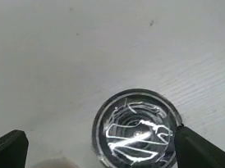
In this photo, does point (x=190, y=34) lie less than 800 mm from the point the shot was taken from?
yes

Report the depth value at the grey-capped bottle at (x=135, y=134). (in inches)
around 8.5 in

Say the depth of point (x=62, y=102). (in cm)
around 36.1 cm

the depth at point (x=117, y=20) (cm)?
around 37.8 cm

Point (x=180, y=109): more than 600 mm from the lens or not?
no

